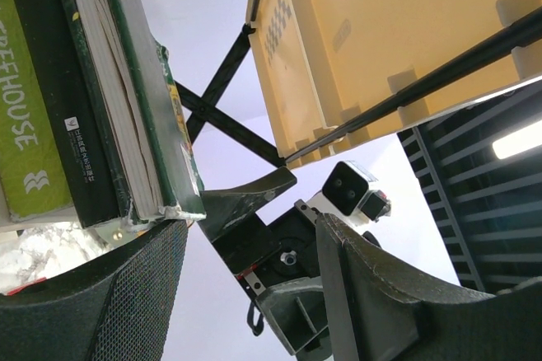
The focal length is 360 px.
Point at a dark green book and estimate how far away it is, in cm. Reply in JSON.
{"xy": [67, 94], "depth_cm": 11.4}
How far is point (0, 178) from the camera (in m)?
0.121
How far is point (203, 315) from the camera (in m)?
1.006
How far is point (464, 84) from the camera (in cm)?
16.1
